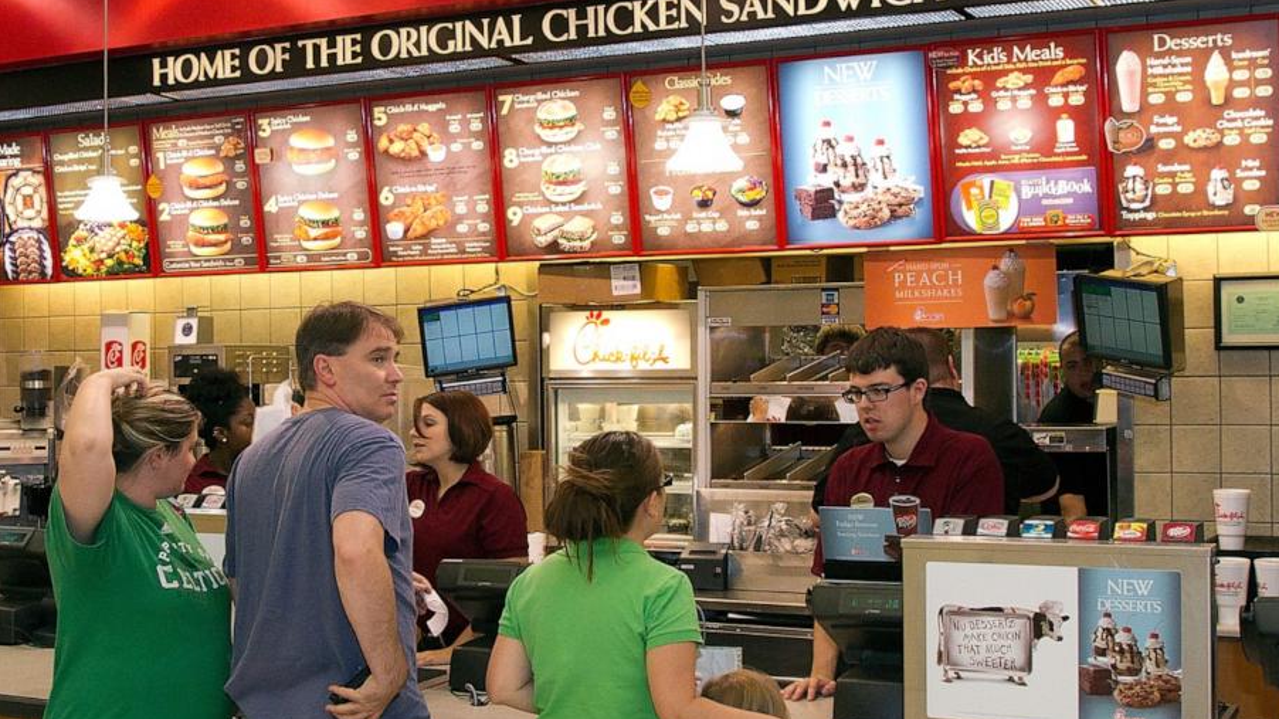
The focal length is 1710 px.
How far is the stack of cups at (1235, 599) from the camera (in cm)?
482.4
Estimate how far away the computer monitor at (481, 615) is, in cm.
403.5
